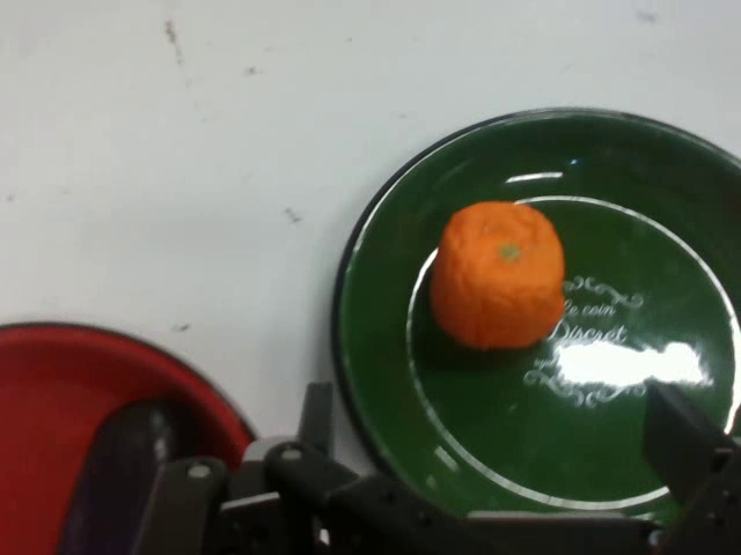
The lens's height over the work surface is 31.4 cm.
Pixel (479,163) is 1.9 cm above the work surface.
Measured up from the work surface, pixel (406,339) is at 0.0 cm.
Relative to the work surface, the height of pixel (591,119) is 2.7 cm.
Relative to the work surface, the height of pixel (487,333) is 2.2 cm.
